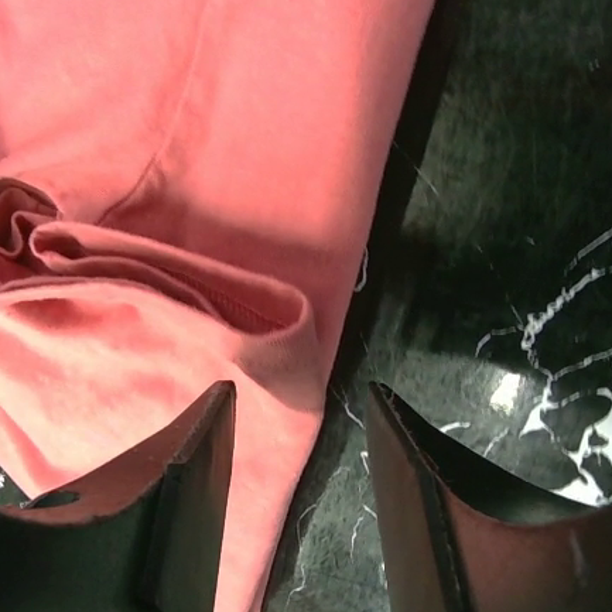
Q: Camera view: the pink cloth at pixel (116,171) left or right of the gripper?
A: left
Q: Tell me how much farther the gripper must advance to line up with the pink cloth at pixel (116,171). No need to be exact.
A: about 0.06 m
